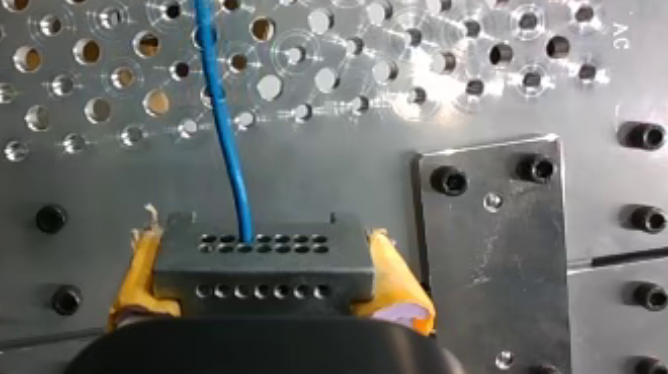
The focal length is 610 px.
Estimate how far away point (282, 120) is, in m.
0.213
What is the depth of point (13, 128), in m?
0.210
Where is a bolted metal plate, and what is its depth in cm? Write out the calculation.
Location: (492, 227)
Edge pixels: (428, 269), (566, 264)
Size in the image = sqrt((566 - 428)^2 + (269 - 264)^2) = 138 px
True size ≈ 5.0 cm
Distance = focal length * true size / size in the image = 610 * 5.0 / 138 = 22.1 cm
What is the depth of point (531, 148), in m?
0.214
